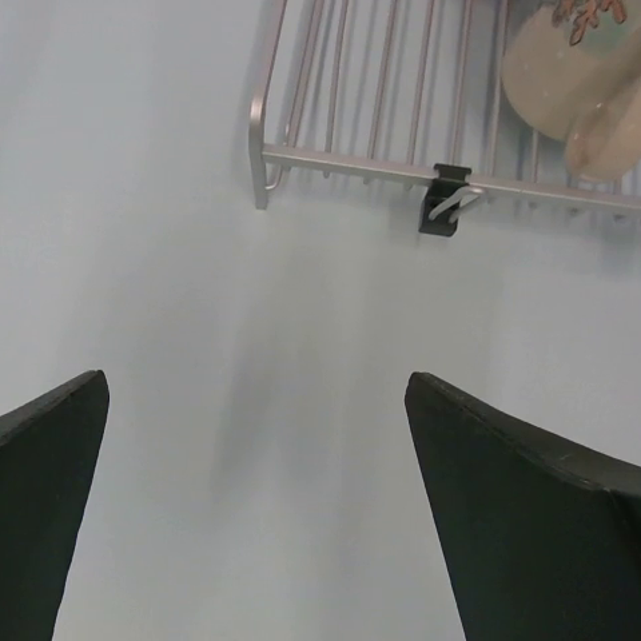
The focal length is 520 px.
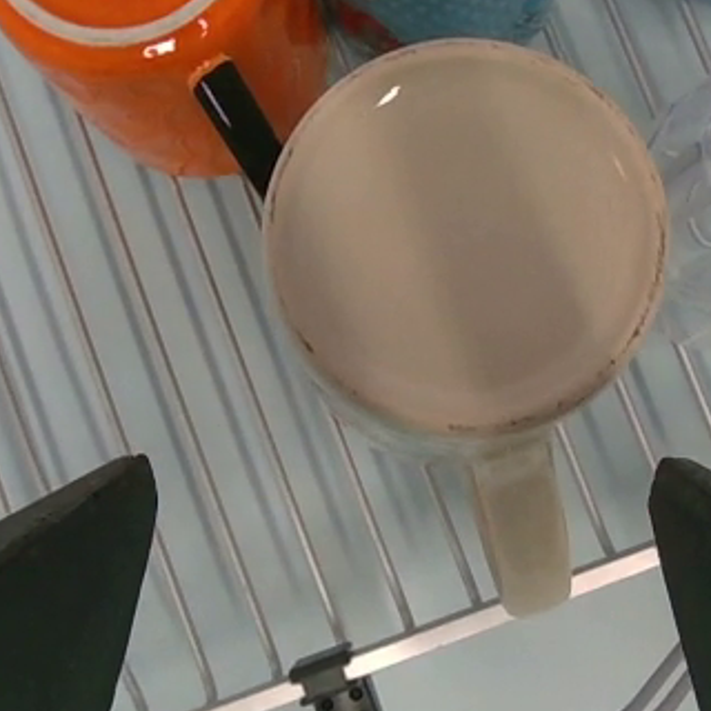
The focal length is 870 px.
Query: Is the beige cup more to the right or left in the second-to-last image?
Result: right
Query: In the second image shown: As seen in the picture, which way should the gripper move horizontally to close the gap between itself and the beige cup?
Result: right
